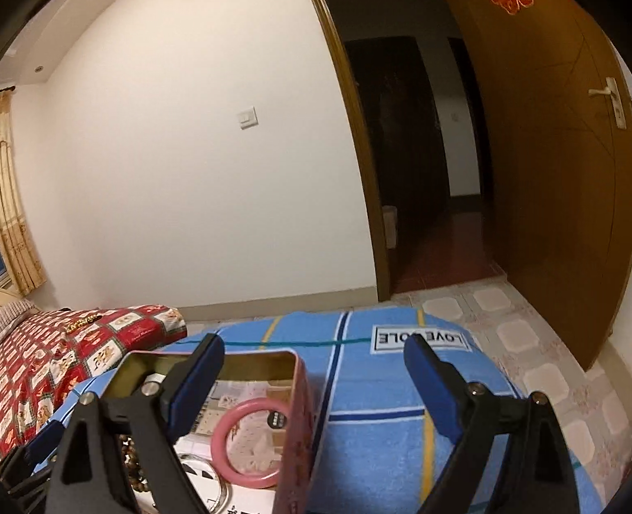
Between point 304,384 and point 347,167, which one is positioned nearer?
point 304,384

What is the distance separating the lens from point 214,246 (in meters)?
1.25

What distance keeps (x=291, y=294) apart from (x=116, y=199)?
1273mm

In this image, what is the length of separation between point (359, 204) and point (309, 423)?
1043 mm

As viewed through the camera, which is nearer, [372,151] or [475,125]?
[372,151]

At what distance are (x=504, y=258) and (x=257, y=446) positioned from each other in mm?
1553

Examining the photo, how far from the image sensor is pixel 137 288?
144.1 centimetres

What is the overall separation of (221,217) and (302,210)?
411mm

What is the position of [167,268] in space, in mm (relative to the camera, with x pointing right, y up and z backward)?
(-906, -62, -1341)

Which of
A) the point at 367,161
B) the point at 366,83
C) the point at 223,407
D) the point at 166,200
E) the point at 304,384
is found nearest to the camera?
the point at 304,384

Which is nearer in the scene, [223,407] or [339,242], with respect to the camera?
[223,407]

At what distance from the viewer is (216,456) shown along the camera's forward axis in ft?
0.42

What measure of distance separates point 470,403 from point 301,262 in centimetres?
119.5

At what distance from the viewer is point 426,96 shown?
204.7cm

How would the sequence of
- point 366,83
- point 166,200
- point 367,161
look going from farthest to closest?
1. point 366,83
2. point 166,200
3. point 367,161

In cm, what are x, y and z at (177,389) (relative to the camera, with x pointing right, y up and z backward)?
(-4.6, -4.3, -6.5)

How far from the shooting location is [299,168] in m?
1.06

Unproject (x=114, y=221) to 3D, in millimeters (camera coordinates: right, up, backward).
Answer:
(-1311, 252, -1244)

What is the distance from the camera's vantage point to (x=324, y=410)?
0.16 metres

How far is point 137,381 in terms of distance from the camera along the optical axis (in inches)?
7.63

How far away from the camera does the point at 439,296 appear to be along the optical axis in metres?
1.20

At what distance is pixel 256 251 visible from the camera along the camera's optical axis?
48.93 inches

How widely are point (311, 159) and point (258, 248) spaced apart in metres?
0.51
